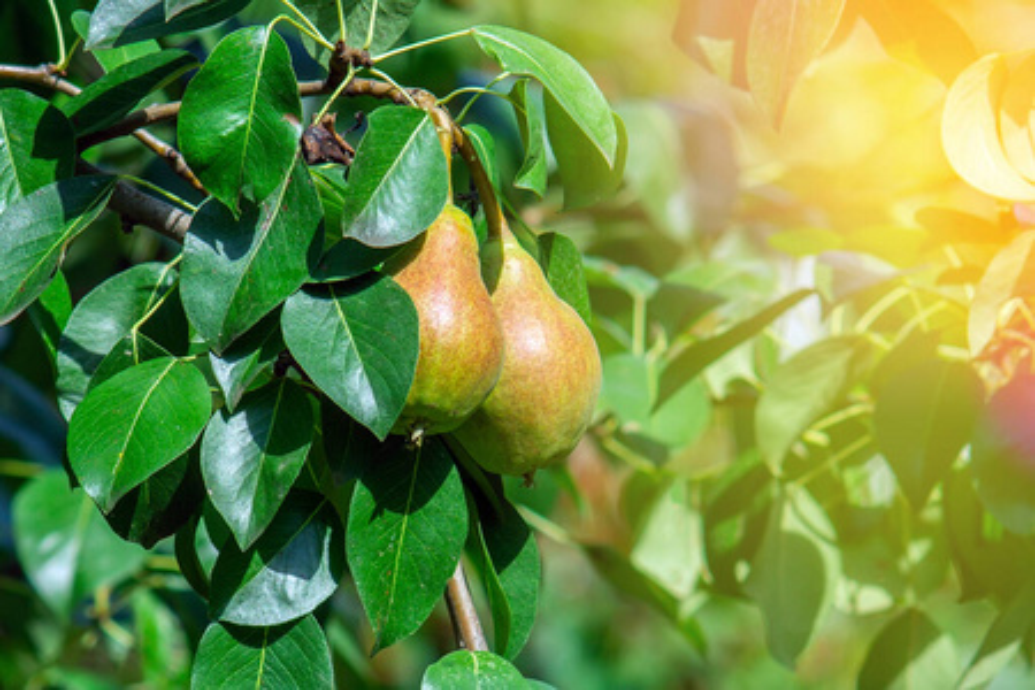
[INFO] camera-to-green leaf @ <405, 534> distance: 66.9 centimetres
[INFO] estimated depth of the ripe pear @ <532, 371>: 67.1 centimetres
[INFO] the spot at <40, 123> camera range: 70.3 centimetres
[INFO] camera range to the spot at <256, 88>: 65.7 centimetres
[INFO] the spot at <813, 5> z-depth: 76.8 centimetres
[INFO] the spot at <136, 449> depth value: 63.9 centimetres
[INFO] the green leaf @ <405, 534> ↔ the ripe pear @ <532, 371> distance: 7.7 centimetres
